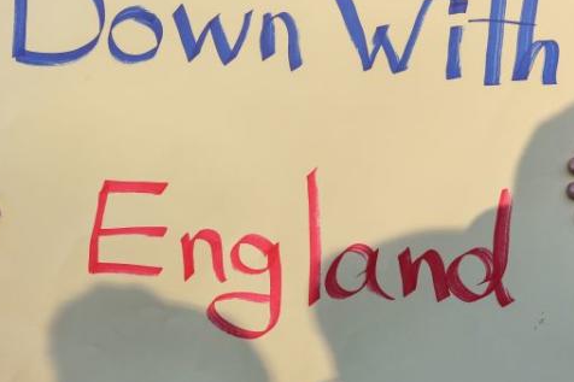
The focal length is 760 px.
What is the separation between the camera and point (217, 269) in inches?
39.9

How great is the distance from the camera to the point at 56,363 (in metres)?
1.02

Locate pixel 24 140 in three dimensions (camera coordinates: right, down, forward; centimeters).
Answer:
(-35, -7, 100)

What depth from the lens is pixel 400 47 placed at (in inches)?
38.7

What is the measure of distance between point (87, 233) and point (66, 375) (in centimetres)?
19

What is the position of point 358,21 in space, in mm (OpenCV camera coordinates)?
(94, -223, 985)

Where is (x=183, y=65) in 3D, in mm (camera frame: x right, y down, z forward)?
(-136, -165, 988)

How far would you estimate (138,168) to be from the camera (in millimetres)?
1003

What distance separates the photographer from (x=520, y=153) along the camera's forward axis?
3.21ft

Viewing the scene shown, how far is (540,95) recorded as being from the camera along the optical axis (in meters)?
0.97

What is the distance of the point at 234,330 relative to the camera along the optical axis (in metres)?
1.02

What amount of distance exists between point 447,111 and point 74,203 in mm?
505

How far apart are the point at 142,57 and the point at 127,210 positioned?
0.67 ft

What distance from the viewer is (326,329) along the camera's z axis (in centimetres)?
102

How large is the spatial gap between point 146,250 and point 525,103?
1.73ft

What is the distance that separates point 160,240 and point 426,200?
0.35 meters

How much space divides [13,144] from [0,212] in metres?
0.09

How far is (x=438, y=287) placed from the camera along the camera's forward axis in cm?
101
